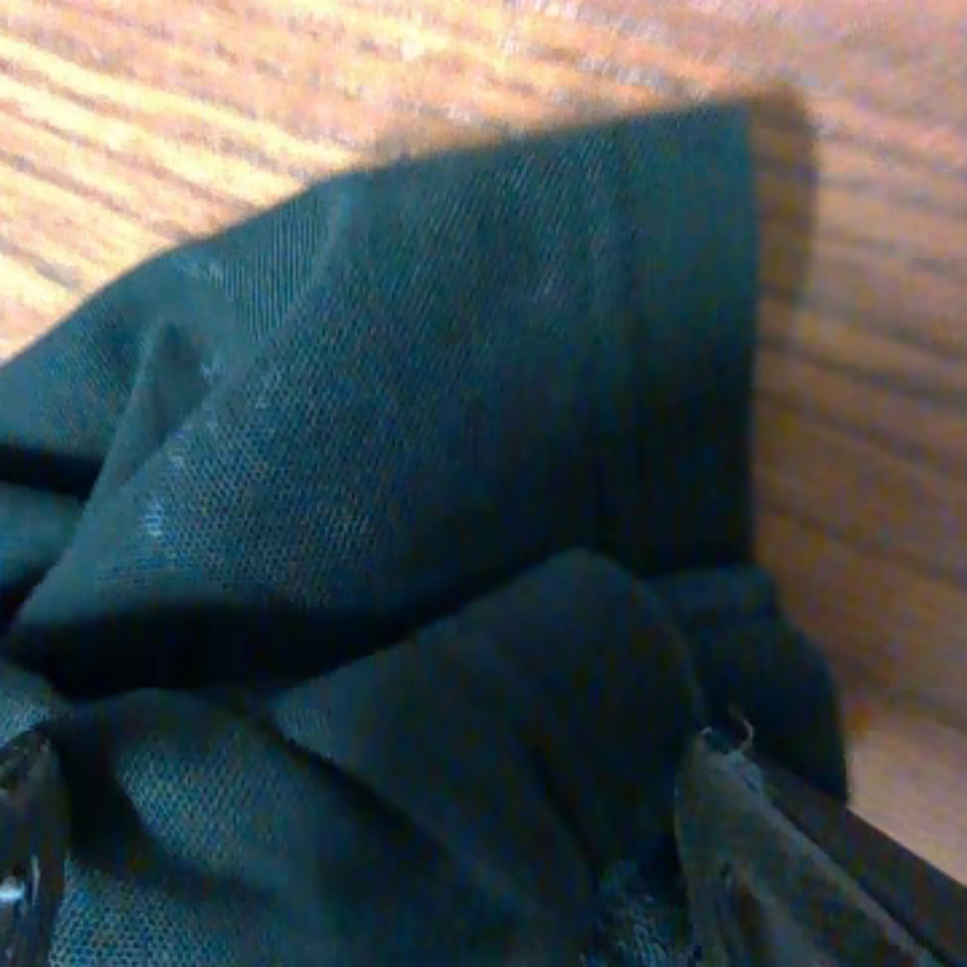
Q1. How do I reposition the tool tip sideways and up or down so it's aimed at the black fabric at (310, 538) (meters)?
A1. The move is 0.007 meters left and 0.019 meters up.

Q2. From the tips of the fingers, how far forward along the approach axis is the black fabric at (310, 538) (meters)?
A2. Looks like 0.024 meters.

